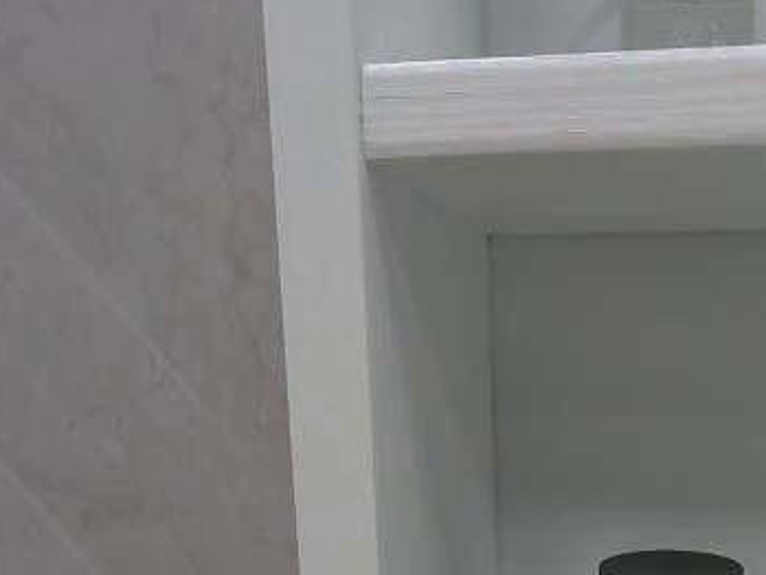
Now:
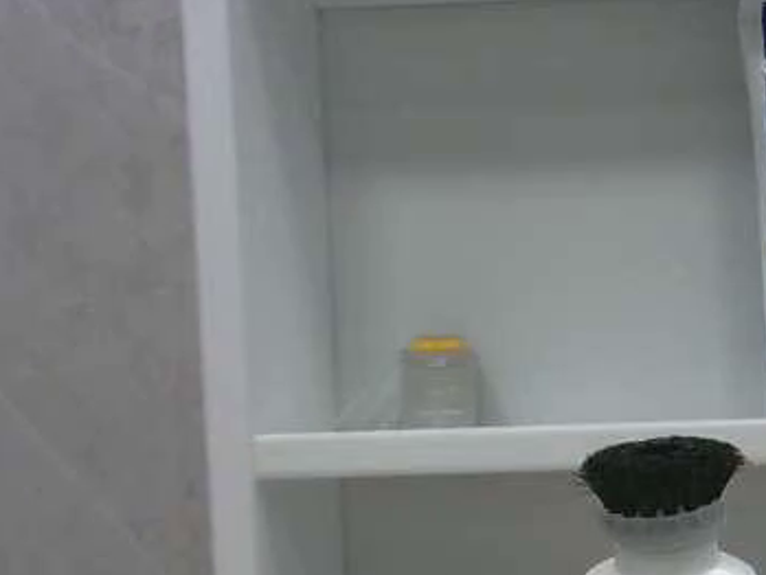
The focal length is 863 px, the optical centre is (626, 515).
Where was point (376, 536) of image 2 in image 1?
[543, 343]
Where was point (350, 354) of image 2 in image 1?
[507, 15]
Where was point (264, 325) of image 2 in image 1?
out of view
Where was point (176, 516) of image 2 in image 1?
[221, 312]
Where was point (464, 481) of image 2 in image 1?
[694, 250]
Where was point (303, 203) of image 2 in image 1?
out of view
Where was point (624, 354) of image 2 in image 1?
out of view
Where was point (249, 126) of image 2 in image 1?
out of view
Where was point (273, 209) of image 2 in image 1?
out of view
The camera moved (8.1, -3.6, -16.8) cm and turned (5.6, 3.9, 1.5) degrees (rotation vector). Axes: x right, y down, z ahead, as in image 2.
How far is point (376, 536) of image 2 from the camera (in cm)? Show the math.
Same point in image 1: (543, 343)
Lens distortion: small
Without the rotation = (543, 343) rotated by (-5.6, -3.9, -1.5) degrees = (481, 431)
Parallax in x = 481 - 376 = 105 px
Pixels from centre = 481 - 626 = -145 px
Depth = (focal length * move right - pixels from centre * move ahead) / parallax = (863 * 8.1 - (-145) * (-16.8)) / 105 = (6990.3 - 2436) / 105 = 4554.3 / 105 = 43.4 cm
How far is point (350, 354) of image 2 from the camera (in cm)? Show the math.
Same point in image 1: (507, 15)
Lens distortion: small
Without the rotation = (507, 15) rotated by (-5.6, -3.9, -1.5) degrees = (442, 121)
Parallax in y = 121 - 354 = -233 px
Pixels from centre = 121 - 515 = -394 px
Depth = (focal length * move down - pixels from centre * move ahead) / parallax = (863 * (-3.6) - (-394) * (-16.8)) / (-233) = (-3106.8 - 6619.2) / (-233) = -9726 / (-233) = 41.7 cm
